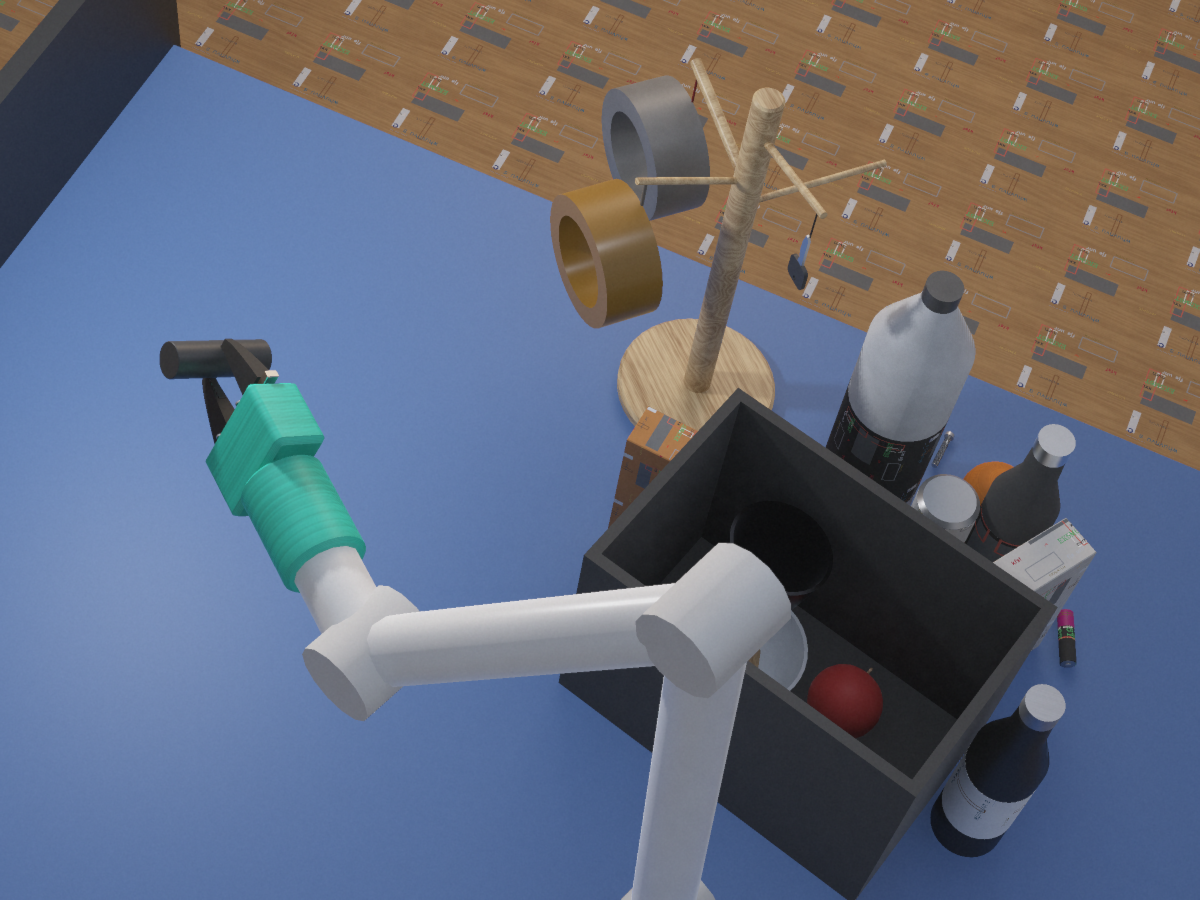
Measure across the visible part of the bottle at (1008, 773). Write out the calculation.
True size ≈ 5.9 cm
Opposite edges: (969, 747), (1034, 791)
Apparent size = √((1034 − 969)² + (791 − 747)²) = 78 px
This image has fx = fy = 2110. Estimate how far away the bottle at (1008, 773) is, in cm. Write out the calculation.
Distance from the camera = focal length × true size / apparent size = 2110 × 5.9 / 78 = 159.6 cm
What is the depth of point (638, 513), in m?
1.597
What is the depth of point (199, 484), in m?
1.822
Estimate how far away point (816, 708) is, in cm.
172.1
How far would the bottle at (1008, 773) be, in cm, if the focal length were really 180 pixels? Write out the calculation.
Distance from the camera = focal length × true size / apparent size = 180 × 5.9 / 78 = 13.6 cm
